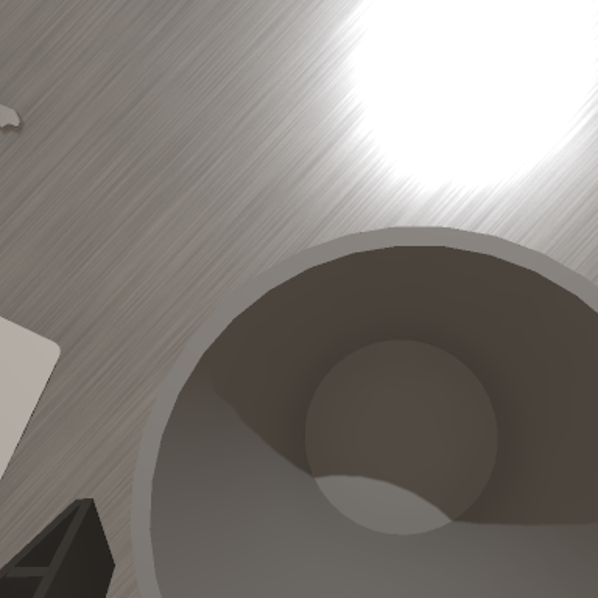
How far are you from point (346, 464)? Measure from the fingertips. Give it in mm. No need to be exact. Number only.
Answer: 77
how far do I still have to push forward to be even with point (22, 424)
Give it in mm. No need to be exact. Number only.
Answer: 73
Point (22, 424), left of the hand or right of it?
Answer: left
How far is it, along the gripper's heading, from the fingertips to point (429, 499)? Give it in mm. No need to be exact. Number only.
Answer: 54
